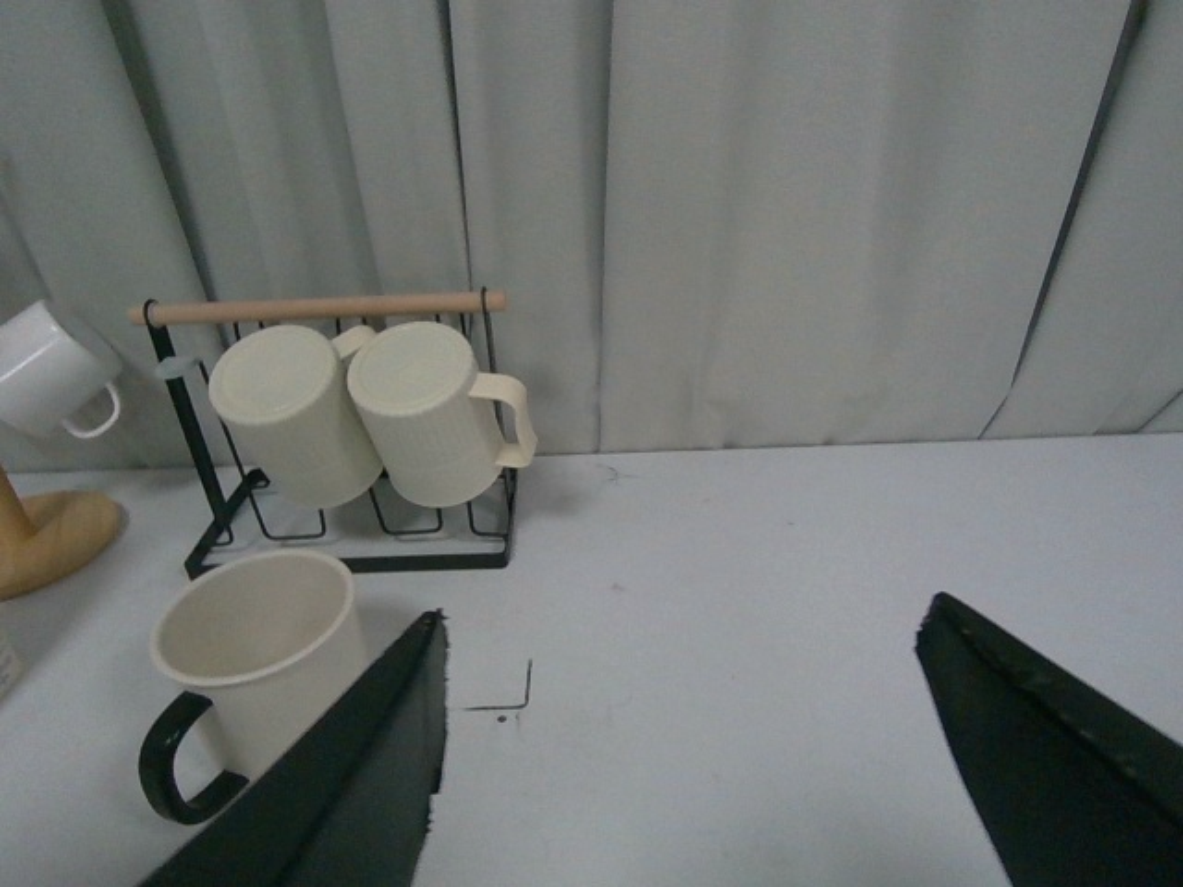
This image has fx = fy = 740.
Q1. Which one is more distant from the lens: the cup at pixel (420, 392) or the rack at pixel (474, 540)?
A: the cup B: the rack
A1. B

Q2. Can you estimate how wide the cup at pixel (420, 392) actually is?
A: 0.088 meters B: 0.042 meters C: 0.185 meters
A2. A

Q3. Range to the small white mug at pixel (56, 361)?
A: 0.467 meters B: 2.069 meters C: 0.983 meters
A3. A

